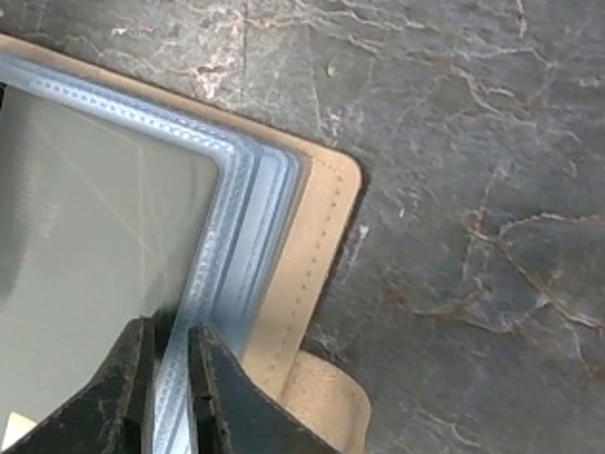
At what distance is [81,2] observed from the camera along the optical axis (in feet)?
0.509

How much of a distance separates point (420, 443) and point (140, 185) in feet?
0.251

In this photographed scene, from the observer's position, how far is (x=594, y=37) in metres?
0.137

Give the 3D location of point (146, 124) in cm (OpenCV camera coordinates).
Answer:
(-3.2, -2.1, 15.0)

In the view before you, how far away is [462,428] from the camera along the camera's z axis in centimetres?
15.2

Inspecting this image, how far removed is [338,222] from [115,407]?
67mm

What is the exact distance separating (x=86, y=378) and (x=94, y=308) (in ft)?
0.053

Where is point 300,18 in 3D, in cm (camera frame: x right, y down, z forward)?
(-0.1, -4.0, 14.7)

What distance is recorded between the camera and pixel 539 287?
14.5 cm

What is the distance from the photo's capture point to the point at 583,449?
148 mm

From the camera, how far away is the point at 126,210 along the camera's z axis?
15.1 centimetres

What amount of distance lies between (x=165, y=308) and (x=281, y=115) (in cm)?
4.6

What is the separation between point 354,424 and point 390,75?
70 millimetres

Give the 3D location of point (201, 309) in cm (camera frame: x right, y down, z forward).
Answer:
(-2.1, 1.7, 15.3)

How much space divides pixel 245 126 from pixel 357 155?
23 mm

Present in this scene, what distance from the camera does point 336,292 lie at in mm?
153

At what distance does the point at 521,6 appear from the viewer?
0.139m

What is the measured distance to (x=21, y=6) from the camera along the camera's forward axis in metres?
0.158
